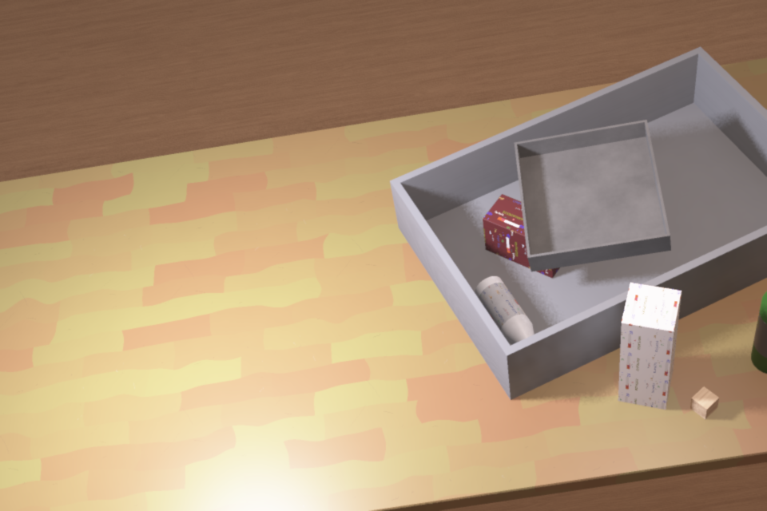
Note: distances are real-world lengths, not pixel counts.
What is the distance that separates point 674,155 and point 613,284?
12.00 inches

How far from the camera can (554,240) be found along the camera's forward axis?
1860 mm

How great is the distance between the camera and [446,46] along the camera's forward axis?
3491 millimetres

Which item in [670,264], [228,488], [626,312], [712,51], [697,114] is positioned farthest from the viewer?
[712,51]

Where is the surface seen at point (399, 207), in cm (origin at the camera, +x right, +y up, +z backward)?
(2.7, 8.0, -195.6)

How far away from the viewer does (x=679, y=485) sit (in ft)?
8.238

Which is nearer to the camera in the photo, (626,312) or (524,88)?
(626,312)

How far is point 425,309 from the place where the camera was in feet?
6.294

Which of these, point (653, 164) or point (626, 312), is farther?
point (653, 164)

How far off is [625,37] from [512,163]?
154.3cm

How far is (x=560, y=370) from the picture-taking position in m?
1.793

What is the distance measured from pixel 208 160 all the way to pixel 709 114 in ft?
2.996

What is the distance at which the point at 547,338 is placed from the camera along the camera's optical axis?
1.714 meters

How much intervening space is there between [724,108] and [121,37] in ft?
7.355

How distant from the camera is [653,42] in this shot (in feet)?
11.110

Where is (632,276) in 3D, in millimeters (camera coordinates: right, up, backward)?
(401, -34, -1902)

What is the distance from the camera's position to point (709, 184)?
2003mm
